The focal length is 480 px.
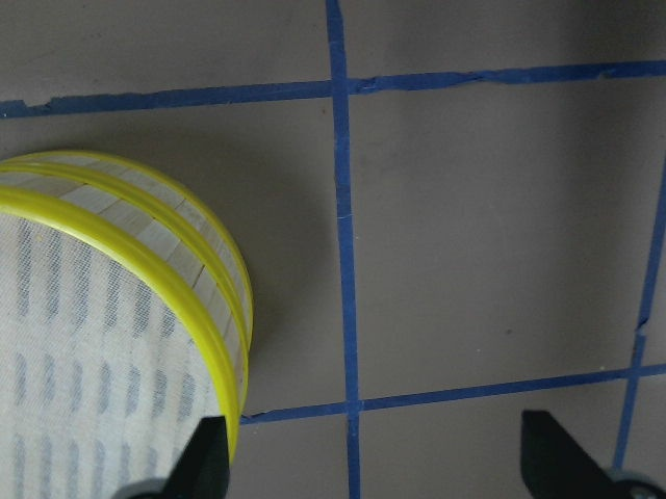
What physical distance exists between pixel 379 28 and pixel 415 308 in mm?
191

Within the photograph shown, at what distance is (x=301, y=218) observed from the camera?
1.072ft

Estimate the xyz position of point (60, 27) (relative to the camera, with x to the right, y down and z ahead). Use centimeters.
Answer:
(-15.7, -12.7, 27.6)

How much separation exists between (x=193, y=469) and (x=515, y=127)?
29.2 cm

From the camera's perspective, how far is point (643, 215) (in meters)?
0.354

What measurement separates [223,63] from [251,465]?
298 mm

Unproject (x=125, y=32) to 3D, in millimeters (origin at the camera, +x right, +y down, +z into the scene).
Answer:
(-122, -126, 280)

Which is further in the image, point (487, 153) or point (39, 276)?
point (487, 153)

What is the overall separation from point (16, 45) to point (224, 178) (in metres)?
0.138

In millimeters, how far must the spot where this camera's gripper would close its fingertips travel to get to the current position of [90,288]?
158

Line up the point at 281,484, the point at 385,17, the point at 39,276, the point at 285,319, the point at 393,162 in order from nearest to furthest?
the point at 39,276
the point at 385,17
the point at 393,162
the point at 285,319
the point at 281,484

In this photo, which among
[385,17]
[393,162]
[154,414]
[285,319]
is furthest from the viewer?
[285,319]

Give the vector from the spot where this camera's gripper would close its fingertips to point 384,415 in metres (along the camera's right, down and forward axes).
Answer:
(0.027, 0.074, 0.224)

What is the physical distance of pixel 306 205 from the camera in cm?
32.4

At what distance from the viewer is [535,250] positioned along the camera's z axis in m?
0.353

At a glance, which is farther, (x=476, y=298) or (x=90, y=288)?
(x=476, y=298)

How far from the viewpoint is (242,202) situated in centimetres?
31.9

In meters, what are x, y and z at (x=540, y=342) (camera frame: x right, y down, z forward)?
(0.161, 0.073, 0.379)

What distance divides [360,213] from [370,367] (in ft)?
0.397

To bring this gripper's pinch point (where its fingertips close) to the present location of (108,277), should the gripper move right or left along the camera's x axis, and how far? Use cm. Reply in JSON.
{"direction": "left", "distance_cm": 12.2}

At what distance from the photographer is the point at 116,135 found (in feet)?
0.976

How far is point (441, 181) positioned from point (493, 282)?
0.289ft

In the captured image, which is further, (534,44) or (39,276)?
(534,44)

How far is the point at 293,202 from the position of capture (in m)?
0.323

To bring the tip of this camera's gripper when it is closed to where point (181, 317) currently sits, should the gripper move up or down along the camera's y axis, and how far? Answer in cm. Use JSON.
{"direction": "up", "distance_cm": 2.9}

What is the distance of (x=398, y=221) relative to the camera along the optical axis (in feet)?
1.098

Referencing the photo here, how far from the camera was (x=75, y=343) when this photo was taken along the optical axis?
246 mm
